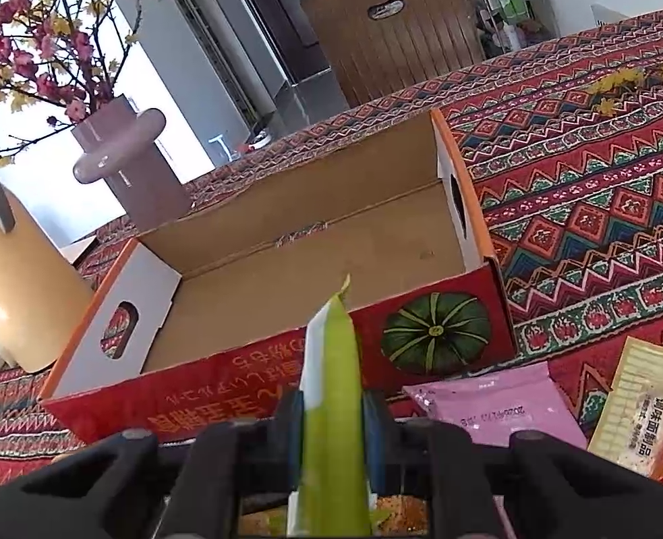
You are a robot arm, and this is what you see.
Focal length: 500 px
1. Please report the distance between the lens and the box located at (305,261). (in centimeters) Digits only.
43.9
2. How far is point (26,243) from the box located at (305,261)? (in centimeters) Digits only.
33.0
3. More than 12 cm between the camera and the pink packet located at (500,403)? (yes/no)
yes
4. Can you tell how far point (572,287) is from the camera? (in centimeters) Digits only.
27.8
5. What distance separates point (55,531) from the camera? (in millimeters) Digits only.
52
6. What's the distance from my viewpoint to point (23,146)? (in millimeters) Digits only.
607
